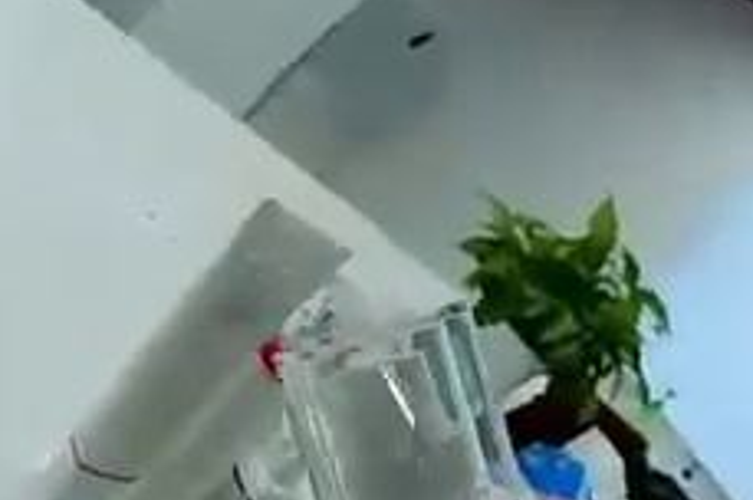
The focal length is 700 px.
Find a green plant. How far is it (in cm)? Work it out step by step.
Pixel: (567, 291)
Opposite edges: (549, 225), (594, 407)
Size in pixels = √((594 − 549)² + (407 − 225)²) = 187 px
True size ≈ 30.4 cm
Depth = focal length × true size ÷ size in pixels = 700 × 30.4 ÷ 187 = 113.8 cm
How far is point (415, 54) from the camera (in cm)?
318.2
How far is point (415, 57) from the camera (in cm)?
317.7
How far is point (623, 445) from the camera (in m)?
1.273
